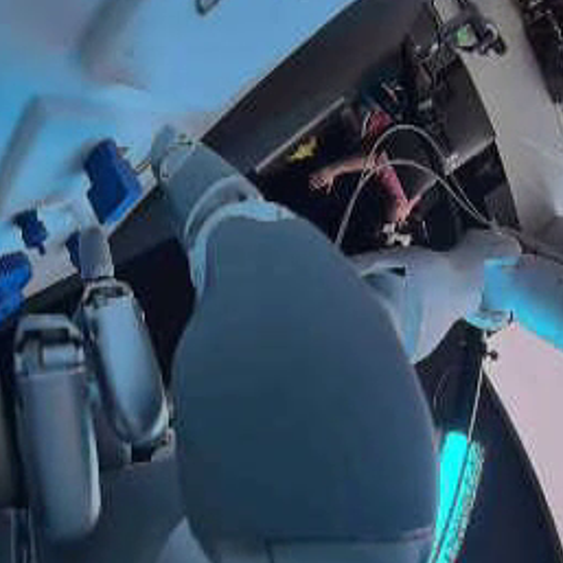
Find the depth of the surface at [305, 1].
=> 13.3 cm from the camera.
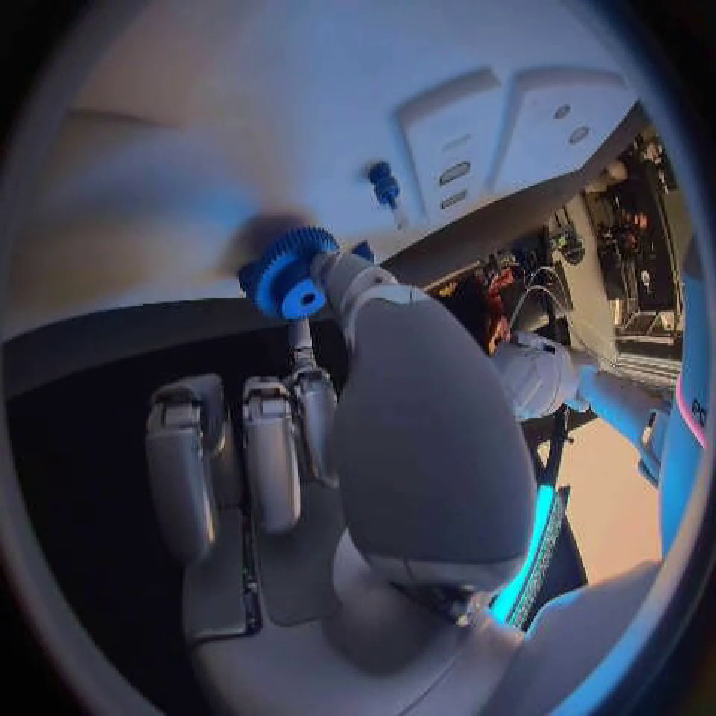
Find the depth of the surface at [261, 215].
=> 9.3 cm from the camera.
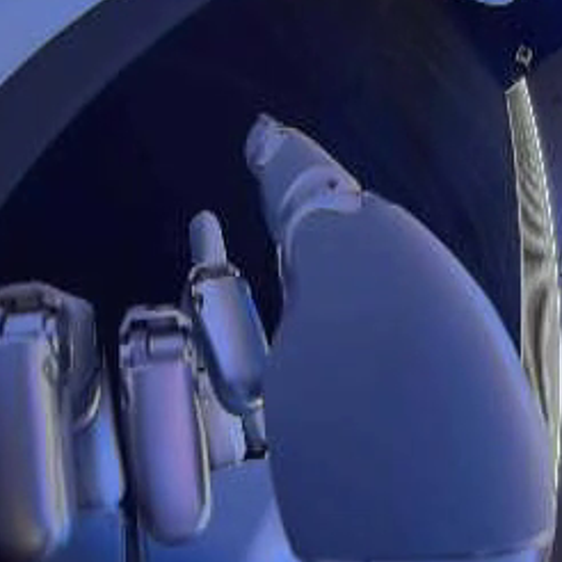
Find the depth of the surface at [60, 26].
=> 17.6 cm from the camera.
